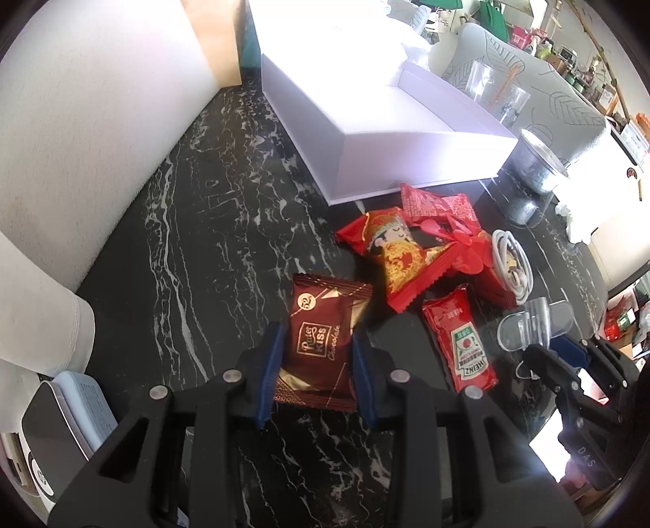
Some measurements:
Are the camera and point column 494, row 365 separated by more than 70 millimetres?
yes
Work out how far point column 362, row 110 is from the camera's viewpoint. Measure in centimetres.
approx. 25.2 centimetres
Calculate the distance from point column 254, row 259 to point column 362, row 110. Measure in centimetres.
approx. 22.3 centimetres
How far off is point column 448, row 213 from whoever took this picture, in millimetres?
approx. 173 millimetres
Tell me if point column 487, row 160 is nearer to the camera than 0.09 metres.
no
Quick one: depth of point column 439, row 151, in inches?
approx. 6.4 inches
